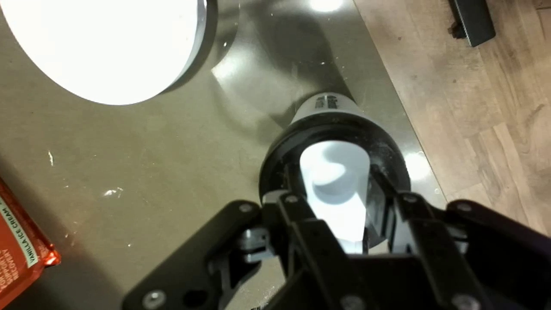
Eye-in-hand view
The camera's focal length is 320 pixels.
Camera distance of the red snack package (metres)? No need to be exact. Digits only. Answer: 0.40
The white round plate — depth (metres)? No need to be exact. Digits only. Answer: 0.26
